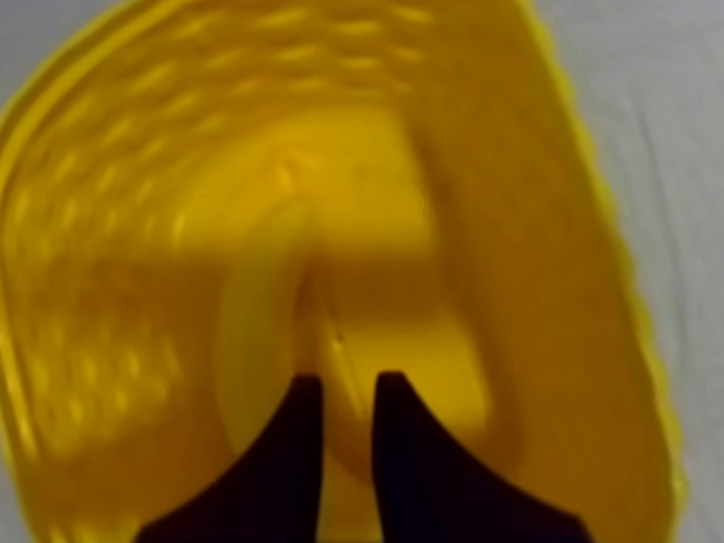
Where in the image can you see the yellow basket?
(82, 296)

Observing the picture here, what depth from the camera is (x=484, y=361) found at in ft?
0.819

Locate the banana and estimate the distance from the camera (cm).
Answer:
(259,319), 26.2 cm

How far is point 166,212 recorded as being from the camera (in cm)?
27.0

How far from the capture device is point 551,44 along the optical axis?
10.27 inches

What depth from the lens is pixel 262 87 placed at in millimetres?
245

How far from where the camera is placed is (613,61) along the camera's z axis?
25.5 cm

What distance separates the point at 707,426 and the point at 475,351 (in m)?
0.116

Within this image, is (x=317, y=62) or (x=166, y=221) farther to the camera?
(x=166, y=221)

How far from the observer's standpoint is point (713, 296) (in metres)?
0.239

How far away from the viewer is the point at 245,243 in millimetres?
271

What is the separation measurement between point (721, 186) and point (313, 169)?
191 mm

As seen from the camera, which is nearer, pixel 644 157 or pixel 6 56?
pixel 644 157

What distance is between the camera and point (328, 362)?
0.839 feet

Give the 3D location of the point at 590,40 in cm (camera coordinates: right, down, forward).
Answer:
(11.0, -11.1, 25.8)

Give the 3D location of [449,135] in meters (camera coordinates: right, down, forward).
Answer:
(0.038, -0.059, 0.255)

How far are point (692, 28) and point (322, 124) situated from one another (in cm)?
19.2

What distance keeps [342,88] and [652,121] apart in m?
0.144

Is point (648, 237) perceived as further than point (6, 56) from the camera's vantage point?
No
